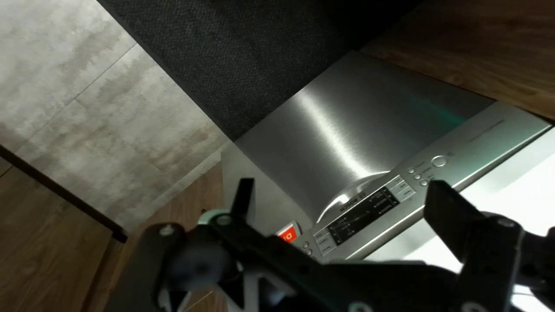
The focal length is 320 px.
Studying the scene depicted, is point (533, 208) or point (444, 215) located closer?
point (444, 215)

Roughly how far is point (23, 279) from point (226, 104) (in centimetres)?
77.9

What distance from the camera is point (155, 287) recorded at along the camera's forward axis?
0.082m

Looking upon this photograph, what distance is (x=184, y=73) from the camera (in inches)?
42.82

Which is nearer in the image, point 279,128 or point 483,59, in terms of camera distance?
point 483,59

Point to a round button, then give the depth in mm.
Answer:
[439,161], 505 mm

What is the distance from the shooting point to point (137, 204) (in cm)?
127.4

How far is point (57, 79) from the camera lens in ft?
3.385

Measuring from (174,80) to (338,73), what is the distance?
0.556 meters

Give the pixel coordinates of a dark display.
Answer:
[363,216]

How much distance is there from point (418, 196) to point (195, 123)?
34.76 inches

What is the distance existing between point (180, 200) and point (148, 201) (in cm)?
23.1

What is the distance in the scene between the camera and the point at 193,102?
1.138m

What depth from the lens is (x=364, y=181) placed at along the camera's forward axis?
0.586m

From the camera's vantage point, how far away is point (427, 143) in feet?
1.834

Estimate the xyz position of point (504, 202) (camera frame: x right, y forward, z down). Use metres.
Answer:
(0.311, 0.441, 0.063)

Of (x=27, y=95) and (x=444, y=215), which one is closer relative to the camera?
(x=444, y=215)

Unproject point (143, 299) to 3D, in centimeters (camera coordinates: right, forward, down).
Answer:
(-3.4, 7.8, 3.5)

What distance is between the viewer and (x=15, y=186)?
3.352ft
